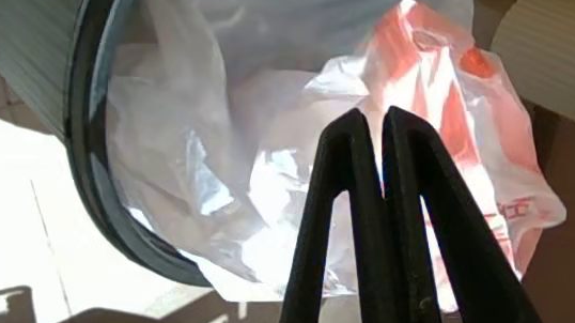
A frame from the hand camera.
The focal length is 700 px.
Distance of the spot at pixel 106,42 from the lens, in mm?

Somewhere near 263 millimetres.

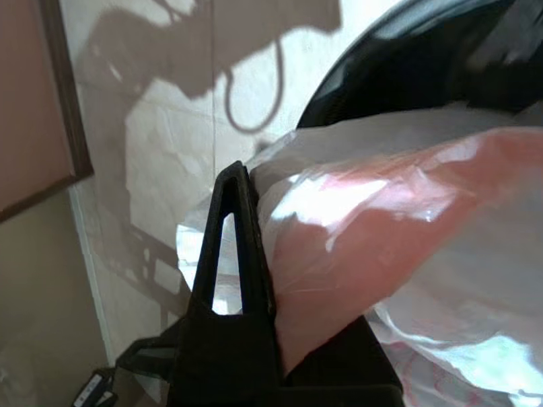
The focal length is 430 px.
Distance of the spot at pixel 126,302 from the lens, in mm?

Somewhere near 998 millimetres.

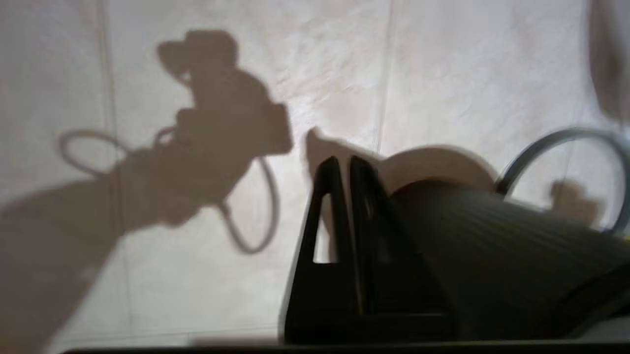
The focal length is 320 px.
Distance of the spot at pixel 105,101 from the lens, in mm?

Somewhere near 346 millimetres.

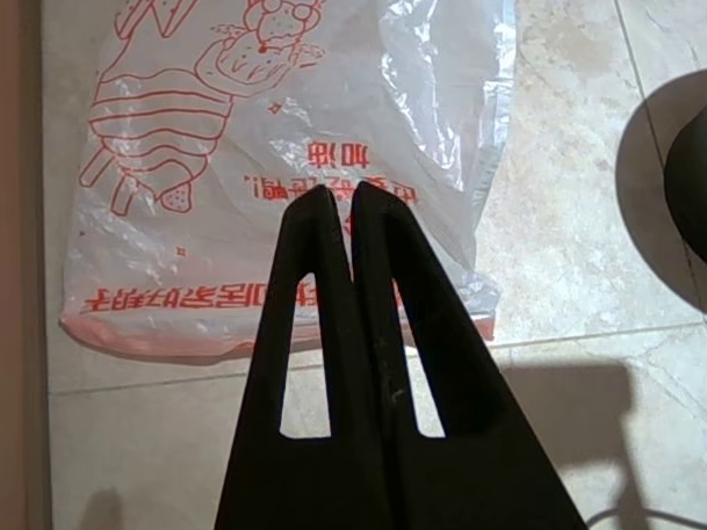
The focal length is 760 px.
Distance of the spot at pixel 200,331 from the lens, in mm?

Somewhere near 655 millimetres.

